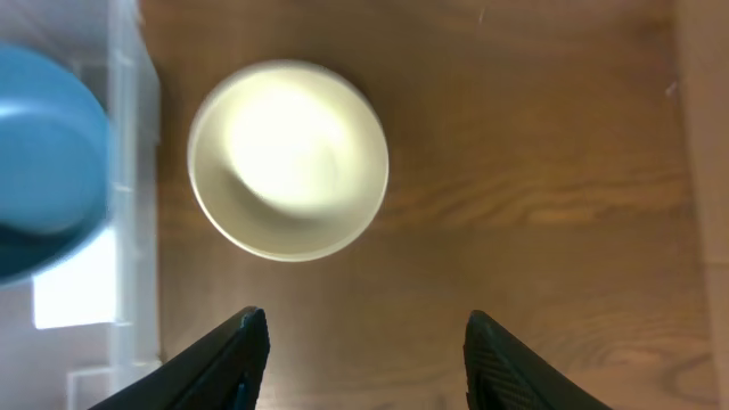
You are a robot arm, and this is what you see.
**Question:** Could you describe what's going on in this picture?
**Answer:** A round cream bowl sits on a brown wooden surface, seen from above. To the left is a clear or pale container with something round and blue in it, and two dark gripper fingers reach in from the bottom edge.

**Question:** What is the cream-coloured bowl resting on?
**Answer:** It is resting on a brown wooden surface.

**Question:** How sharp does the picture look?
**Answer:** Rather soft and blurry.

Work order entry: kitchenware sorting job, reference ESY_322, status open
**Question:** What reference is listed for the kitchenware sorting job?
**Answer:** The reference listed is ESY_322.

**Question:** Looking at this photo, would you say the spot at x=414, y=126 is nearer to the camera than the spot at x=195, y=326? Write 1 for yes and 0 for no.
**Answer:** 0

